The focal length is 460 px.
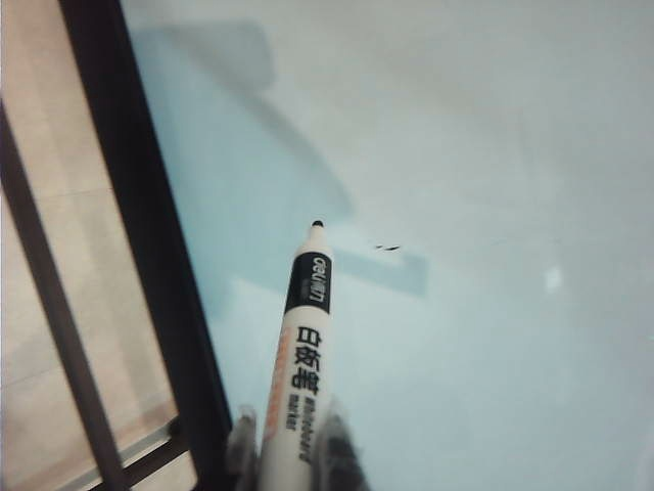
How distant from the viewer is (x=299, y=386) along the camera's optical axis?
9.8cm

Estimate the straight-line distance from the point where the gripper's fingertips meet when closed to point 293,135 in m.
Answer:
0.230

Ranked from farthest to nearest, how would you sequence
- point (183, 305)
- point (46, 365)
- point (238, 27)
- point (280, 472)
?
point (46, 365)
point (183, 305)
point (238, 27)
point (280, 472)

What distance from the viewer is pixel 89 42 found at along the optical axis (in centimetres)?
30.5

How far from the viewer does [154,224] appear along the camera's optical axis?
13.09 inches

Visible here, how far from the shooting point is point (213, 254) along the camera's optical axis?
1.053 ft

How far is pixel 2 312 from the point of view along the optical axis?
75.5 centimetres

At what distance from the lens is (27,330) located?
2.544ft

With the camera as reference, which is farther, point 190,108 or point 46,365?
point 46,365

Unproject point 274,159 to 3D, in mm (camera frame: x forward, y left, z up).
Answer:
(293, 37, 54)

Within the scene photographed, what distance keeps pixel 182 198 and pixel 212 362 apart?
12.6cm

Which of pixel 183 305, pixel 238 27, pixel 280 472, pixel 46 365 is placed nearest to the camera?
pixel 280 472

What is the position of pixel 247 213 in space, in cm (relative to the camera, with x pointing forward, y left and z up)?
(29.2, 5.3, 1.9)

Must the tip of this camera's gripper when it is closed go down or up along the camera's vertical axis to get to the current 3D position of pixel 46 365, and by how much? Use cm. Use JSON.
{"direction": "down", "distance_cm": 17.2}

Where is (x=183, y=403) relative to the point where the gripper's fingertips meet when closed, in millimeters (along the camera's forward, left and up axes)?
(260, 105, -84)

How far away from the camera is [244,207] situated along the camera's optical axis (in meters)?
0.290

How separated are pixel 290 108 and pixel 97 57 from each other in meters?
0.134

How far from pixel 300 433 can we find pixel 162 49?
286 mm

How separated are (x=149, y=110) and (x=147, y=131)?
0.014m

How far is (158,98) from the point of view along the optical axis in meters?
0.317

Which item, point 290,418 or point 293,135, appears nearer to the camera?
point 290,418

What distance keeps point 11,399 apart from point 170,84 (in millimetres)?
721

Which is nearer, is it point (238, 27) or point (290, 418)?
point (290, 418)

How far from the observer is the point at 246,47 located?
0.891 ft

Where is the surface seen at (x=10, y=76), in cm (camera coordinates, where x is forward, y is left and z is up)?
(28.1, 19.5, 10.2)

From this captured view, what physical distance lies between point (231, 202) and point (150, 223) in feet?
0.246
